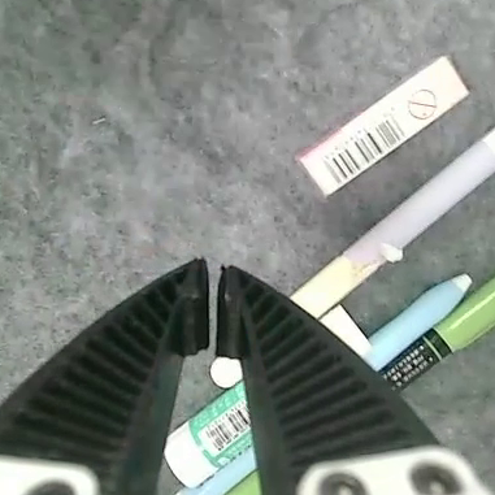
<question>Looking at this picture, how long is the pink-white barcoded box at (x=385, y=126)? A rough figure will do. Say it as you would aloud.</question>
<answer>Six centimetres.</answer>
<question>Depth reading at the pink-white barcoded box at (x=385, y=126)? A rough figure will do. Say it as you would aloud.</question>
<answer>Nineteen centimetres.</answer>
